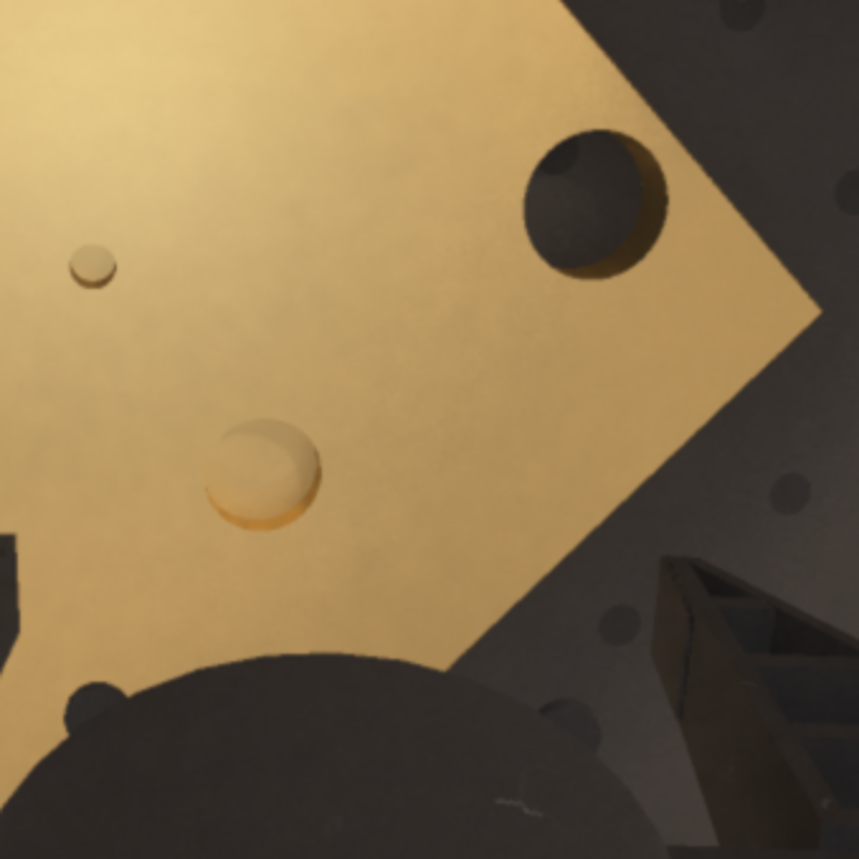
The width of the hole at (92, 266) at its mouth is 0.8 centimetres.
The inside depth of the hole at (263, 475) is 0.6 centimetres.
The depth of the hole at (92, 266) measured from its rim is 0.8 centimetres.
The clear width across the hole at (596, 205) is 2.7 centimetres.
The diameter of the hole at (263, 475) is 2.1 centimetres.
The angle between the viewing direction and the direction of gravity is 21°.
